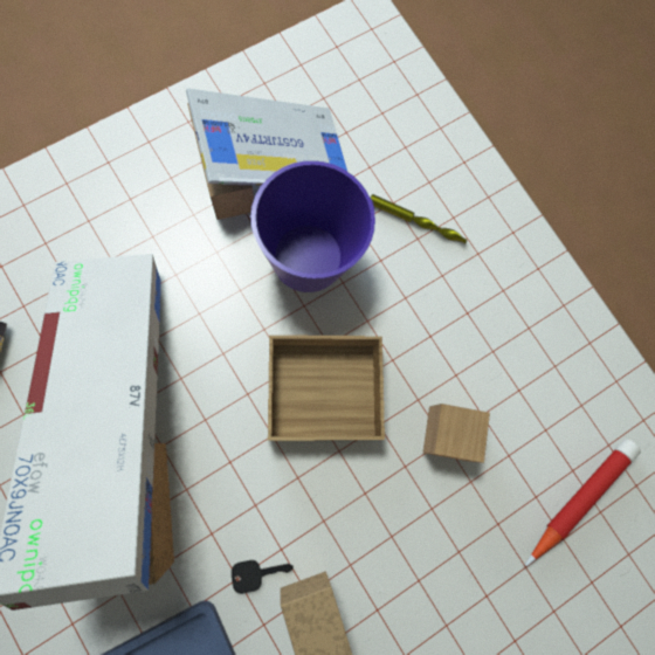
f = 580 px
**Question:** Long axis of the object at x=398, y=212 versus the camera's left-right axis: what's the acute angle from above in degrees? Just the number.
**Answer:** 24

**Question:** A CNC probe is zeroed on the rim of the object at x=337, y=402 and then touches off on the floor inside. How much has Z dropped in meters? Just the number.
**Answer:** 0.031

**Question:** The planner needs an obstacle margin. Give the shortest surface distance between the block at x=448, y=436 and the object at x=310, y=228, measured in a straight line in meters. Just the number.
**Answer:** 0.122

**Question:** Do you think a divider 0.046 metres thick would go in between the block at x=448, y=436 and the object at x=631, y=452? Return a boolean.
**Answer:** True

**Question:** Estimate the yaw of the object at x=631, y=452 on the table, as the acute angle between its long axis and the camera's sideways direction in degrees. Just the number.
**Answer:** 43

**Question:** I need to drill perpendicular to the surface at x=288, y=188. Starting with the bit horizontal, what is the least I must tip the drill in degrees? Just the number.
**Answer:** 9

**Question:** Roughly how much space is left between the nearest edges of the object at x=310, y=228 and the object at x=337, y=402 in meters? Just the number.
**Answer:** 0.037

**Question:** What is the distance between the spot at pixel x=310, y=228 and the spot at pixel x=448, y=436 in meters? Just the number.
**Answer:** 0.203

